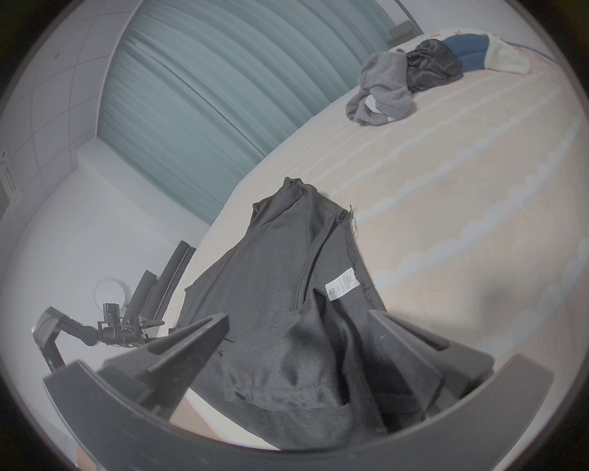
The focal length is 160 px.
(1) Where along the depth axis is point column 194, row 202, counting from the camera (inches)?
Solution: 84.0in.
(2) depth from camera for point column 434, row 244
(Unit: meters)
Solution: 0.100m.
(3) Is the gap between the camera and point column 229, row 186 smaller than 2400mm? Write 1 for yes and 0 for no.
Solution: 1
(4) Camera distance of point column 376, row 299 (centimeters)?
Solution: 10.9cm.
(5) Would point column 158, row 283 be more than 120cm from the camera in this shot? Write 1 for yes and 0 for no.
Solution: 1
